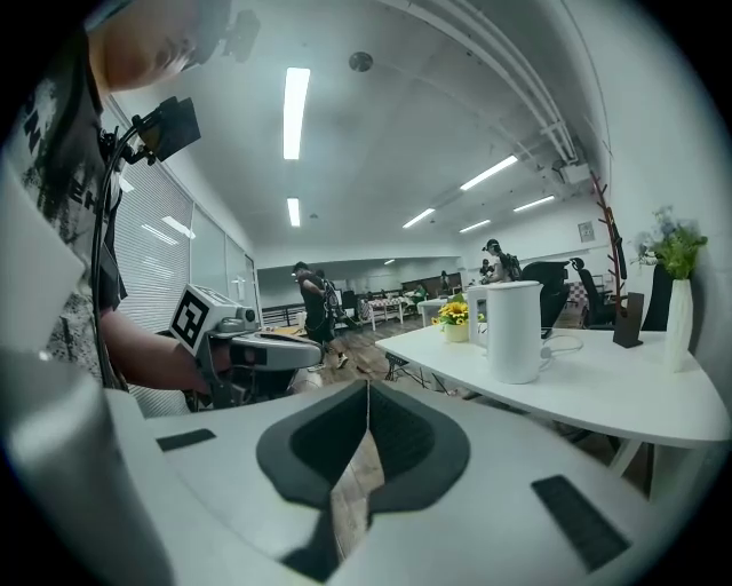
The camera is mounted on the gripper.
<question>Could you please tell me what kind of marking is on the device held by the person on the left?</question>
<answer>It has a black-and-white square marker, like a printed code tag.</answer>
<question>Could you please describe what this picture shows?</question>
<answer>A fisheye view from a gripper with dark jaws shows a bright indoor room with a table holding a pitcher-like container and flowers, a person holding a device on the left, and other people in the background.</answer>
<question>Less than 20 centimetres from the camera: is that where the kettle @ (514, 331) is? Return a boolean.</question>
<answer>False</answer>
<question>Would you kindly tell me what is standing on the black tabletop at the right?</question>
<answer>The tabletop is actually white, and it holds a white pitcher-like container, a pot of yellow flowers, a dark upright object and a pale vase with greenery.</answer>
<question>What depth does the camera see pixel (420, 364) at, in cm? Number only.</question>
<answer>57</answer>
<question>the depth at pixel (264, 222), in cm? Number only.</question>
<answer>364</answer>
